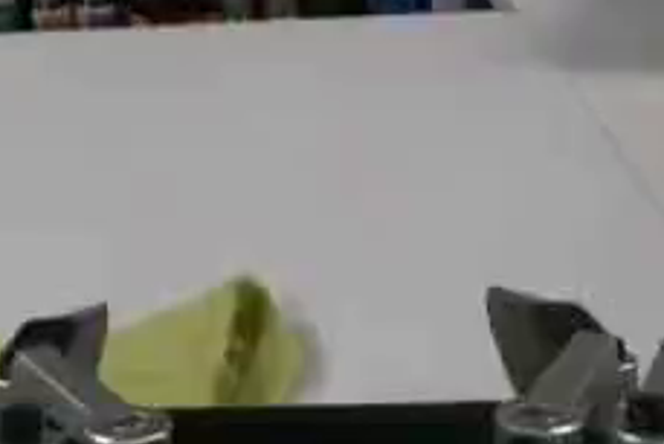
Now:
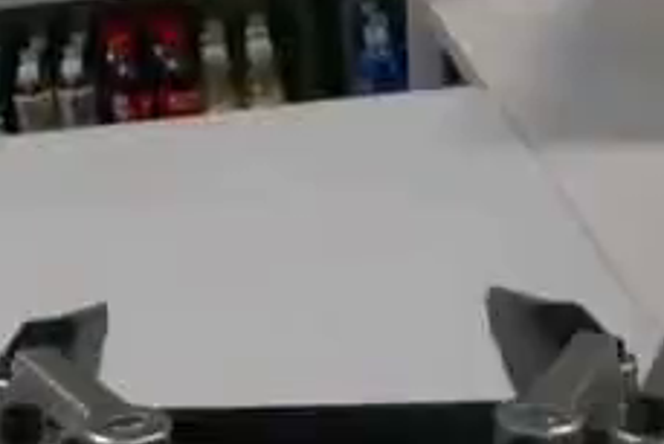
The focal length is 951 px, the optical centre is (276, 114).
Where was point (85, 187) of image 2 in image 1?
[116, 85]
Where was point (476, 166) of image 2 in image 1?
[511, 87]
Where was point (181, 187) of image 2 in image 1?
[213, 90]
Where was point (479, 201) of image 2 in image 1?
[514, 120]
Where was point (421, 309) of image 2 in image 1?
[456, 215]
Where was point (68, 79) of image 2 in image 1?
out of view
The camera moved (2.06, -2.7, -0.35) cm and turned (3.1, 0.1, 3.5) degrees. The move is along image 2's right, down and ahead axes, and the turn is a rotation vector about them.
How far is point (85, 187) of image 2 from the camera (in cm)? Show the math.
In image 1: (116, 85)
Lens distortion: small
Without the rotation = (116, 85) rotated by (-3.1, -0.1, -3.5) degrees = (114, 146)
Parallax in y = 146 - 187 = -41 px
Pixels from centre = 146 - 114 = 32 px
Depth = (focal length * move down - pixels from centre * move ahead) / parallax = (951 * (-2.7) - 32 * (-0.35)) / (-41) = (-2567.7 - (-11.2)) / (-41) = -2556.5 / (-41) = 62.4 cm
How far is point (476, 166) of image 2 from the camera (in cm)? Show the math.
In image 1: (511, 87)
Lens distortion: small
Without the rotation = (511, 87) rotated by (-3.1, -0.1, -3.5) degrees = (509, 124)
Parallax in y = 124 - 166 = -42 px
Pixels from centre = 124 - 114 = 10 px
Depth = (focal length * move down - pixels from centre * move ahead) / parallax = (951 * (-2.7) - 10 * (-0.35)) / (-42) = (-2567.7 - (-3.5)) / (-42) = -2564.2 / (-42) = 61.1 cm
